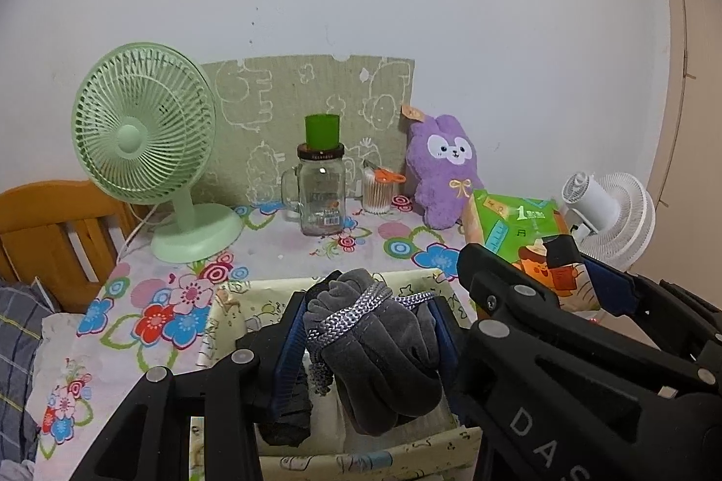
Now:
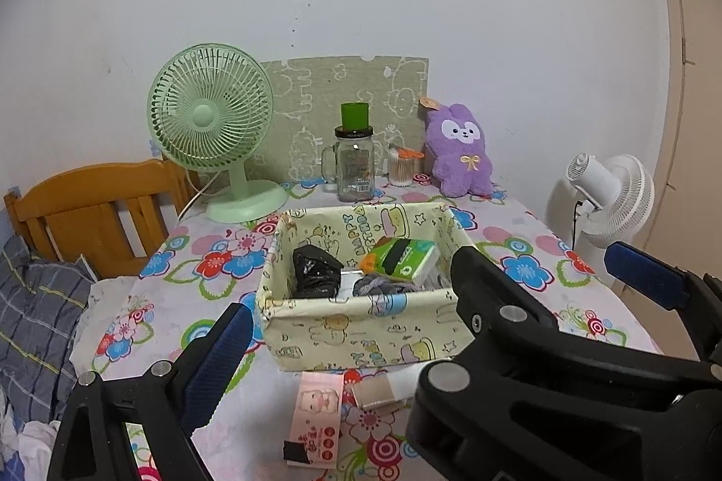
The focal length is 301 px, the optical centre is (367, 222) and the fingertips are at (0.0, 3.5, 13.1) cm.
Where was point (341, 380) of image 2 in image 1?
out of view
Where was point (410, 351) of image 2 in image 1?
[395, 478]
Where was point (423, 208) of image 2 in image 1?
[410, 278]
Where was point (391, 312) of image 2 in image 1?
[369, 464]
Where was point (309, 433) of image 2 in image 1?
out of view
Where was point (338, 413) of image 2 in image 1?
out of view
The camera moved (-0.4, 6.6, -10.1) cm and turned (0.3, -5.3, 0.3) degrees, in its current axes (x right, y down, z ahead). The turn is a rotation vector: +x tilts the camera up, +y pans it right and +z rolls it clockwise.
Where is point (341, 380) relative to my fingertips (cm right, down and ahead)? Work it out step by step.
In image 1: out of view, so can't triangulate
Depth ~ 24.8 cm
Right of the camera ~ -2.3 cm
Down from the camera ~ 14.5 cm
From the fingertips = (right, down, depth) - fingertips = (-2.3, 14.5, 24.8) - (0.0, 3.5, 13.1) = (-2.3, 11.0, 11.7) cm
Between the fingers? no
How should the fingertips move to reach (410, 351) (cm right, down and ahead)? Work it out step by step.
In image 1: (395, 478)
Lens distortion: too large to triangulate
Depth ~ 25.6 cm
Right of the camera ~ 4.0 cm
Down from the camera ~ 11.8 cm
From the fingertips = (right, down, depth) - fingertips = (4.0, 11.8, 25.6) - (0.0, 3.5, 13.1) = (4.0, 8.3, 12.5) cm
Between the fingers? no
